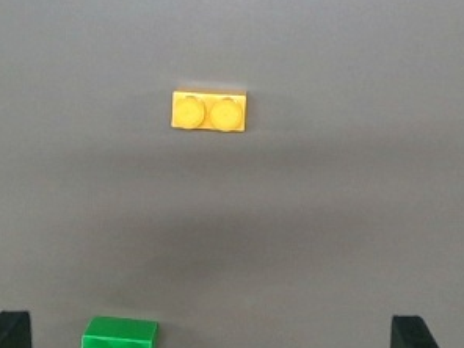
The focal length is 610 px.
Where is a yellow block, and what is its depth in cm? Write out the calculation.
Location: (196, 110)
Edges: (173, 109), (245, 113)
Size in the image = sqrt((245 - 173)**2 + (113 - 109)**2) = 72 px
Actual size ~ 6.1 cm
Depth = focal length * actual size / size in the image = 610 * 6.1 / 72 = 51.7 cm
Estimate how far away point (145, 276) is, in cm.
57.8
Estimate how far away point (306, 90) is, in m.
0.557
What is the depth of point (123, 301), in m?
0.581
